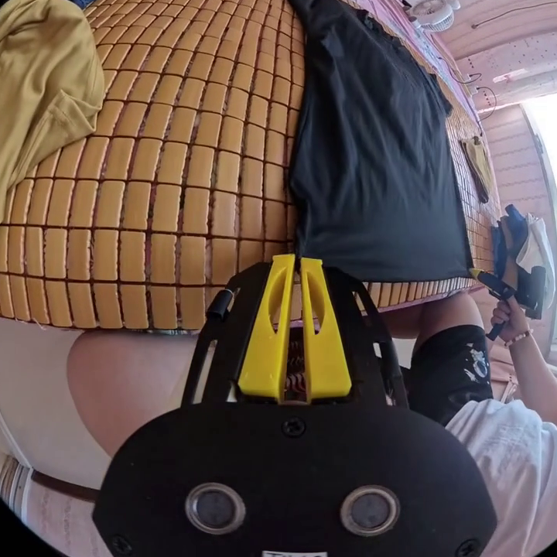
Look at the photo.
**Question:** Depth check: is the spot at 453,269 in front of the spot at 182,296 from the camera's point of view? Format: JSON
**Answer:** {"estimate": false}

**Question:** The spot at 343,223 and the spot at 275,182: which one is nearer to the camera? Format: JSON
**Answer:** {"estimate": "spot at 275,182"}

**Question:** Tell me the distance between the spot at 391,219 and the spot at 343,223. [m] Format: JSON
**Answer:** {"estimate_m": 0.097}

